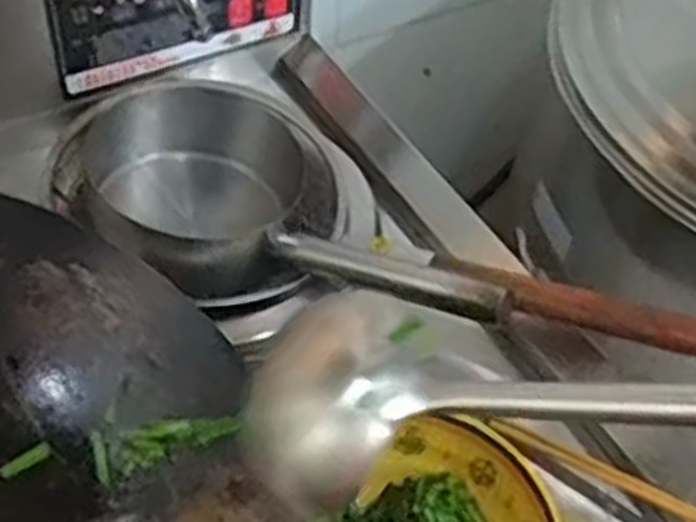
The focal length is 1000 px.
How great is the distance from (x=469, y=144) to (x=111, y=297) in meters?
0.756

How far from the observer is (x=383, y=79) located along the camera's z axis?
1.228 m

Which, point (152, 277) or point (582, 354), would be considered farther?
point (582, 354)

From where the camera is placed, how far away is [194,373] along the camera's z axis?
65.3 cm

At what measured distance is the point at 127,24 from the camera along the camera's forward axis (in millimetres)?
921

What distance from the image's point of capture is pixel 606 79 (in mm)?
902

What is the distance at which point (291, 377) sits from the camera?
0.531 meters

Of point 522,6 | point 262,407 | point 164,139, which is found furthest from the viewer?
point 522,6

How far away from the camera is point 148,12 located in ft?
3.002

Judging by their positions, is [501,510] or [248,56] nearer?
[501,510]

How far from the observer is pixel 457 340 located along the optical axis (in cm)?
84.0

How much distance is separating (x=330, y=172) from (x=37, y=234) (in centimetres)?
30.1

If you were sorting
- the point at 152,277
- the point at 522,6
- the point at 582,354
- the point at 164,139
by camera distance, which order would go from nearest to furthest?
the point at 152,277 < the point at 582,354 < the point at 164,139 < the point at 522,6

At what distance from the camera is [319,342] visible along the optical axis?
53.4 cm

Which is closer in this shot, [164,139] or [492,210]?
[164,139]

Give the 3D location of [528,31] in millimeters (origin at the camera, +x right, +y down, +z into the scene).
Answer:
(233, -296, 1287)

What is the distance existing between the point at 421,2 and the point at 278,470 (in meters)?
0.828

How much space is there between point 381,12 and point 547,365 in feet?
1.831

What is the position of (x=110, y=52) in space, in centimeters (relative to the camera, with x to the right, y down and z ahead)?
(-22.2, -19.5, 94.2)

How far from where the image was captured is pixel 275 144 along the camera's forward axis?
0.941 metres

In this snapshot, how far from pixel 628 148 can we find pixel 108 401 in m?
0.477

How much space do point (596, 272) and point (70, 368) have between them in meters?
0.562

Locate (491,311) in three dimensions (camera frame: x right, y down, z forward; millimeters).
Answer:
(103, 36, 716)
